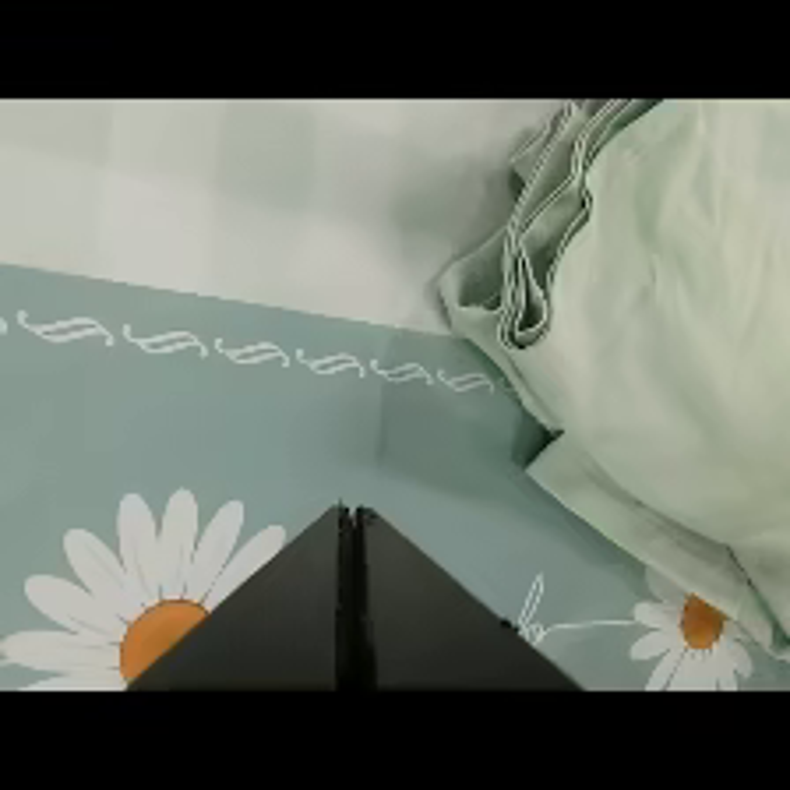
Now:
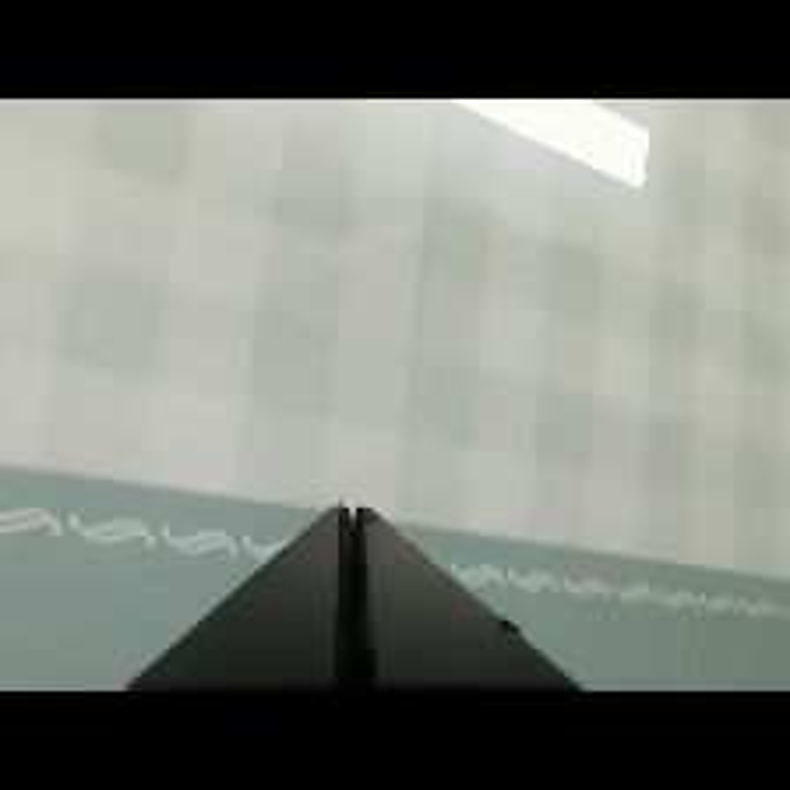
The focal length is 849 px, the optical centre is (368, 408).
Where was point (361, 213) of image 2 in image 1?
out of view
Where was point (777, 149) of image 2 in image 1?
out of view
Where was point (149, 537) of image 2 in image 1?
[110, 341]
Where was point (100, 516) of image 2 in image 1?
[53, 317]
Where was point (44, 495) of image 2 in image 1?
out of view
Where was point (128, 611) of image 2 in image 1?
[91, 420]
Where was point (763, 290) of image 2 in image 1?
out of view
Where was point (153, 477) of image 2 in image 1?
[110, 275]
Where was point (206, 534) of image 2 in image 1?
[172, 338]
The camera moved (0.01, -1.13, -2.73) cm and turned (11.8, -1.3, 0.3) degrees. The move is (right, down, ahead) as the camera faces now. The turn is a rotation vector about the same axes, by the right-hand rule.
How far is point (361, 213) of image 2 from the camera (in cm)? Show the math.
Match in image 1: out of view, so can't triangulate
Depth by eye ≈ 39.0 cm
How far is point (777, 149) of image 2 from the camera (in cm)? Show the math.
Match in image 1: out of view, so can't triangulate
Depth by eye ≈ 55.8 cm
